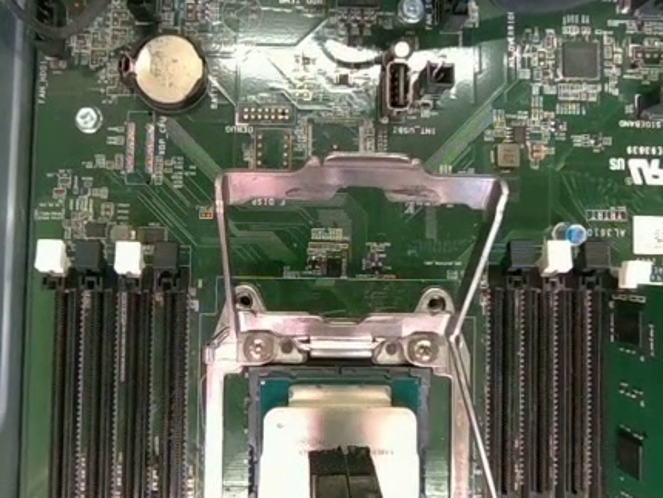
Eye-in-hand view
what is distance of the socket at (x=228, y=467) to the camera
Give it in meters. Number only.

0.174

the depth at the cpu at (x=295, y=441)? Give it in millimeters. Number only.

169

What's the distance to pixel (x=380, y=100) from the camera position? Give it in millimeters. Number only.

181

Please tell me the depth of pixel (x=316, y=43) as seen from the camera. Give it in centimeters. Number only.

17.9

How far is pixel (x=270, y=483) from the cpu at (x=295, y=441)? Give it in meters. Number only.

0.013

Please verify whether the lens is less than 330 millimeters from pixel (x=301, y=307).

yes

